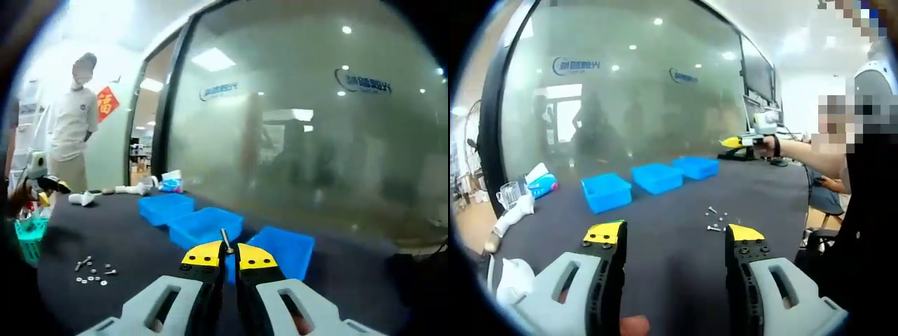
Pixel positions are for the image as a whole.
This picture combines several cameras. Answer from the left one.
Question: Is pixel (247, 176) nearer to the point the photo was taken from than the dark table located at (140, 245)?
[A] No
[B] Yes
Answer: A

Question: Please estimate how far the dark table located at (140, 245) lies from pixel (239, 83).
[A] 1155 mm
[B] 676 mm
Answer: B

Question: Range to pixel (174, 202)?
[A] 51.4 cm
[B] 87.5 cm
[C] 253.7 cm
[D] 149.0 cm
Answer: A

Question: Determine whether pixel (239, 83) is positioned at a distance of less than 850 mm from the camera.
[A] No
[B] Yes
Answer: B

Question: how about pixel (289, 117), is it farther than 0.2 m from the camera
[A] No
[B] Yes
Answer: B

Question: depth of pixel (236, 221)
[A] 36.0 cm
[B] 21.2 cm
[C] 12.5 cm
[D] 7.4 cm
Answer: A

